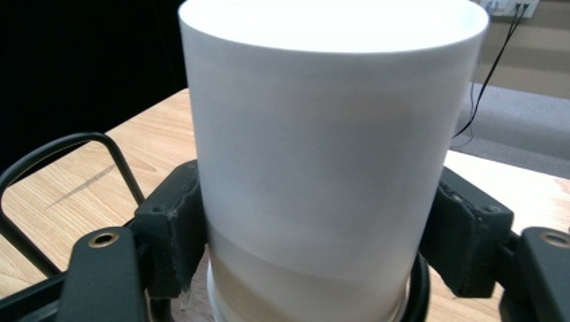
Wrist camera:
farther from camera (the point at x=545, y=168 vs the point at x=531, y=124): point at x=531, y=124
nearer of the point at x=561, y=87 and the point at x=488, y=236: point at x=488, y=236
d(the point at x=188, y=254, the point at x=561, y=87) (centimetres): 147.4
